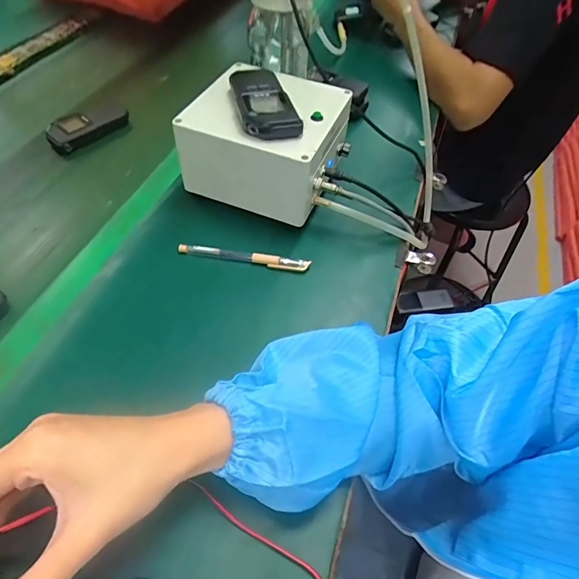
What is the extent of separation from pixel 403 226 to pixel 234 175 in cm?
20.6

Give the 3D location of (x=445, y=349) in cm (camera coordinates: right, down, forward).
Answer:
(11.9, 4.6, 31.2)

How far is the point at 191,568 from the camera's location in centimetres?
29.5

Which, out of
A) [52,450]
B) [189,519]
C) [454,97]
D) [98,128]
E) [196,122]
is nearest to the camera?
[52,450]

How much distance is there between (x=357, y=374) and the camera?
30.6 cm

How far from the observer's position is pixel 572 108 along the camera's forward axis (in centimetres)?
81.7

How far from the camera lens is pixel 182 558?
0.297m

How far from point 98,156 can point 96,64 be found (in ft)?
0.999

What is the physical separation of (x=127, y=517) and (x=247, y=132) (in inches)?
13.79

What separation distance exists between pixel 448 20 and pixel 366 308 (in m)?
0.745

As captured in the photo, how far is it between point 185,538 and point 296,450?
12.3cm

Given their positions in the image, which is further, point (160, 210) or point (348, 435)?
point (160, 210)

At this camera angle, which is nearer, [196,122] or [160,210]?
[196,122]

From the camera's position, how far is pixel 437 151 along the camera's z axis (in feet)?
2.724

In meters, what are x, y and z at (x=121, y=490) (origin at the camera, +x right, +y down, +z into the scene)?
(-0.096, 0.115, 0.234)

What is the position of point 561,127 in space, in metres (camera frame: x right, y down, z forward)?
(0.574, -0.341, 0.862)

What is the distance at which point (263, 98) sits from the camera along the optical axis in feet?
1.427

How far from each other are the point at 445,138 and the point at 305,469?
28.06 inches

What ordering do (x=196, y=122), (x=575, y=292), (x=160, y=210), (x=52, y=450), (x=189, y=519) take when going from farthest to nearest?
(x=160, y=210) > (x=196, y=122) > (x=189, y=519) > (x=575, y=292) > (x=52, y=450)

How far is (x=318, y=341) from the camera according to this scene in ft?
1.112

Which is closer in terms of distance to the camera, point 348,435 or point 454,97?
point 348,435

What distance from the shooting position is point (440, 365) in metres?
0.313

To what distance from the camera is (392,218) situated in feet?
1.581
